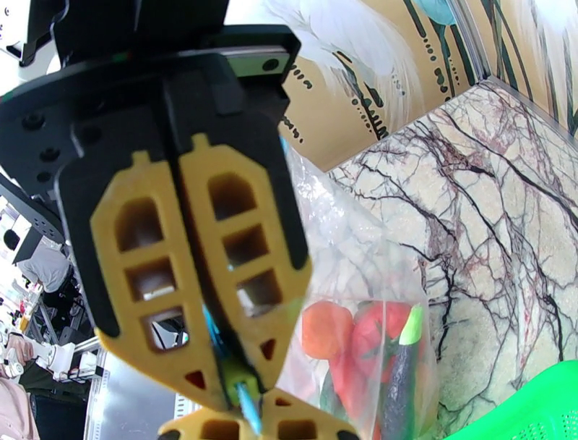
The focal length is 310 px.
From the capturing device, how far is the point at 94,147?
0.211ft

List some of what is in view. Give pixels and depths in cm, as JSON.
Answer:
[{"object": "zipper", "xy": [247, 402], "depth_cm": 7.3}]

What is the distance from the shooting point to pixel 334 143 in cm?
60.8

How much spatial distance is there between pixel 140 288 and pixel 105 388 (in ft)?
2.346

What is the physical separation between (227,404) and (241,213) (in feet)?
0.180

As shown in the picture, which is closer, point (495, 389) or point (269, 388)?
point (269, 388)

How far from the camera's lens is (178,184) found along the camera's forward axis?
7.5 centimetres

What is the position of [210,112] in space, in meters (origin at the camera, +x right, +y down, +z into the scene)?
(-0.016, -0.030, 0.078)

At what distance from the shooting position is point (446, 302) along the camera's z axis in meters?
0.303

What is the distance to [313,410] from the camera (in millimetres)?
73

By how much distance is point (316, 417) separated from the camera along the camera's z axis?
0.229ft

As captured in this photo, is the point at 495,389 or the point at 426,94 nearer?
the point at 495,389

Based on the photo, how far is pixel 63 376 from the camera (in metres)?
0.610

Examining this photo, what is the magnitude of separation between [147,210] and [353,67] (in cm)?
55.7

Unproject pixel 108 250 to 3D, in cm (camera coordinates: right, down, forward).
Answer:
(-3.8, 0.6, 6.3)

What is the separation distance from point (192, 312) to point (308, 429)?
46mm

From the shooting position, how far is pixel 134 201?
0.068 meters
